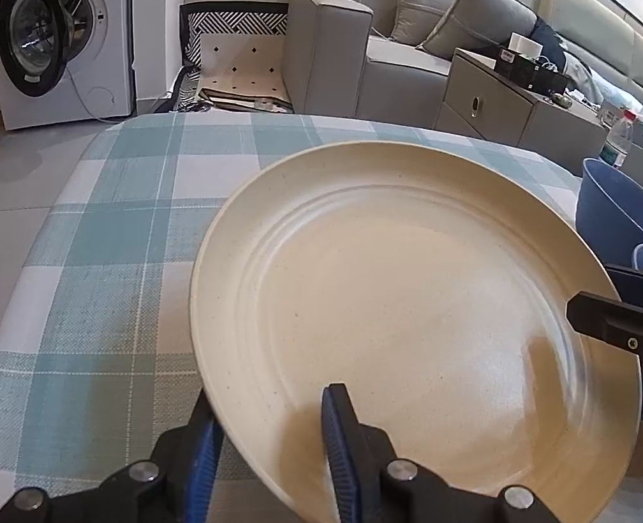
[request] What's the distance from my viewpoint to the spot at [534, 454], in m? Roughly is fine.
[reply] 0.13 metres
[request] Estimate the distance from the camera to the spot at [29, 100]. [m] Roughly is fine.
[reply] 1.16 metres
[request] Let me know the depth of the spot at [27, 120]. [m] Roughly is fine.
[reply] 1.22 metres
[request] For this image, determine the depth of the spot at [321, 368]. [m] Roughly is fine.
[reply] 0.14 metres
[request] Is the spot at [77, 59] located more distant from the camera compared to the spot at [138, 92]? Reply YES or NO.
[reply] NO
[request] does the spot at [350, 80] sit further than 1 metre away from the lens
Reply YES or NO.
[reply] YES
